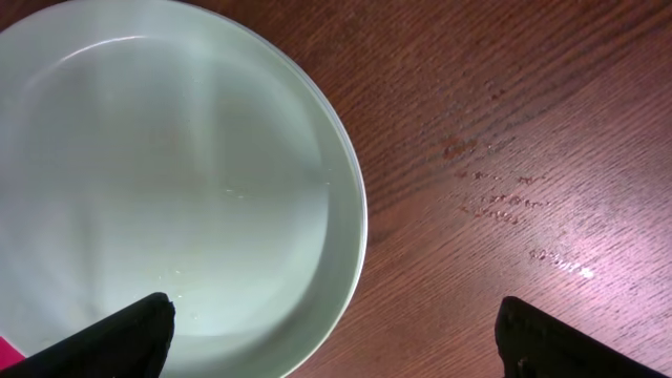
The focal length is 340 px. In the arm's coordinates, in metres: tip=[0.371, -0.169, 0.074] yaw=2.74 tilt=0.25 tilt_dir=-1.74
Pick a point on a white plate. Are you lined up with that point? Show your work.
White plate: pixel (183, 185)
Where the gripper would land: (341, 237)
Offset right in the image ≈ -0.078 m
Offset up in the image ≈ 0.022 m
Image right, in the arm's axes = (cos(yaw), sin(yaw)) = (cos(2.74), sin(2.74)) = (-0.920, 0.391)
Image up, in the arm's axes = (-sin(yaw), cos(yaw)) = (-0.391, -0.920)
Move = offset right × image right + offset up × image up = -0.078 × (-0.920, 0.391) + 0.022 × (-0.391, -0.920) = (0.063, -0.051) m
Target = tip + move = (0.371, -0.169) + (0.063, -0.051) = (0.434, -0.220) m
Distance to move = √(0.063² + (-0.051)²) = 0.081 m
Lined up (within 0.02 m)? 0.081 ≥ 0.02, so no
